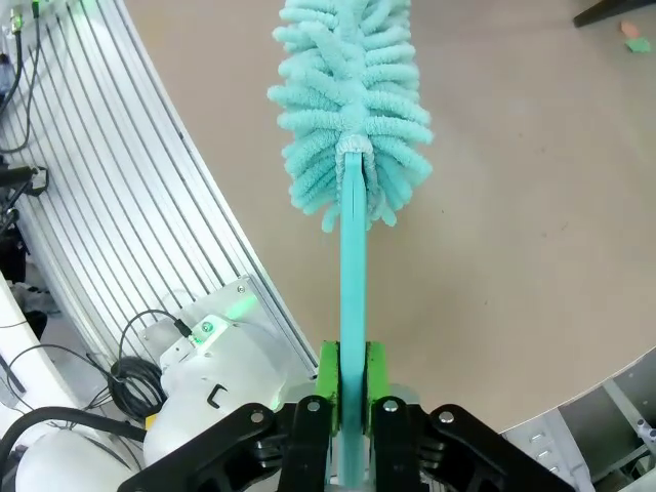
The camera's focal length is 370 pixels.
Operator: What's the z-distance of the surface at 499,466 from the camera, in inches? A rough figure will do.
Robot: 3 inches
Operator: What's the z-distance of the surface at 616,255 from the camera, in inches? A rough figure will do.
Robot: 12 inches
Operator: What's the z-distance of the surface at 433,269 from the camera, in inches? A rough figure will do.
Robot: 14 inches
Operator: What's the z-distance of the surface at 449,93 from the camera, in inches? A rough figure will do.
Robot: 12 inches
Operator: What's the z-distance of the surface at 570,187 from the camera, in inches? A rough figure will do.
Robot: 12 inches
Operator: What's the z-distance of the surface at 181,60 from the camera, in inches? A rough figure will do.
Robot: 12 inches
